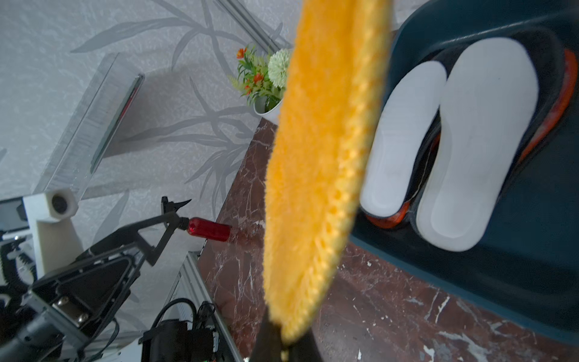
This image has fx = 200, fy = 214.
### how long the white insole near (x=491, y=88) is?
~232 millimeters

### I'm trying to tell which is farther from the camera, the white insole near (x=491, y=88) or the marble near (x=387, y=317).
The marble

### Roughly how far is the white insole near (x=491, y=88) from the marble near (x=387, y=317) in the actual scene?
~289 millimeters

